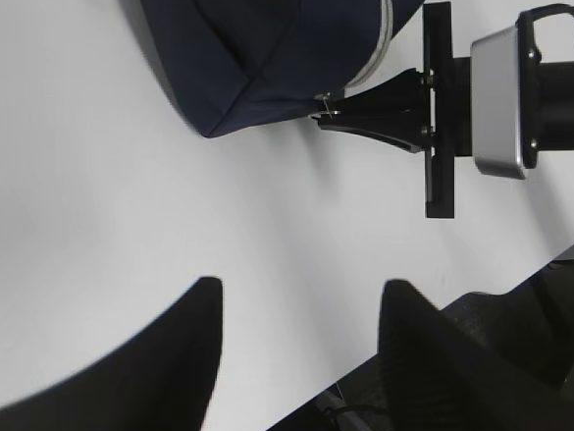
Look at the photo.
**Question:** Which object lies further away from the lens, the surface at (x=437, y=160) or the surface at (x=407, y=180)?
**Answer:** The surface at (x=407, y=180)

**Question:** The surface at (x=273, y=16) — depth?
**Answer:** 0.253 metres

**Question:** How much more distant than the surface at (x=427, y=399) is the surface at (x=185, y=146)?
**Answer:** 0.289 metres

**Question:** Need the farther of the surface at (x=495, y=105) and the surface at (x=333, y=260) from the camera.
**Answer:** The surface at (x=333, y=260)

**Question:** How far is the surface at (x=407, y=180) away from the surface at (x=185, y=146)?
**Answer:** 0.205 metres

